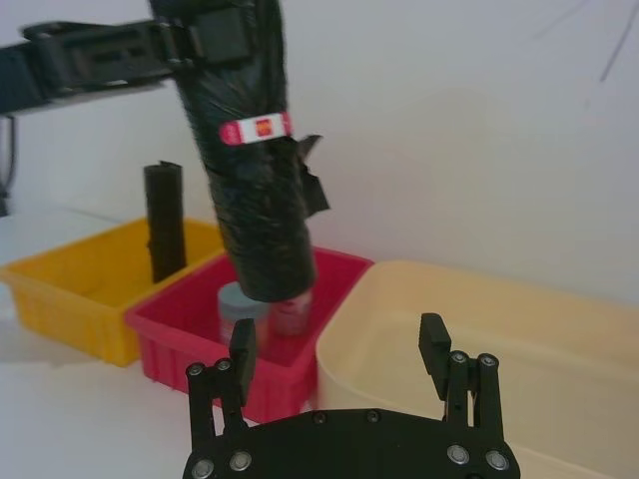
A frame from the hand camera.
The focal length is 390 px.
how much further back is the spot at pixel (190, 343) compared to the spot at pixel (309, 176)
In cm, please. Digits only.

9.9

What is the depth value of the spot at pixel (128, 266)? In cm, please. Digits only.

53.8

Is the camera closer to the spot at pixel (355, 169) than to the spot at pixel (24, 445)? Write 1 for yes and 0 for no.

0

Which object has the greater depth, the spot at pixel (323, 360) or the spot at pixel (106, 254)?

spot at pixel (106, 254)

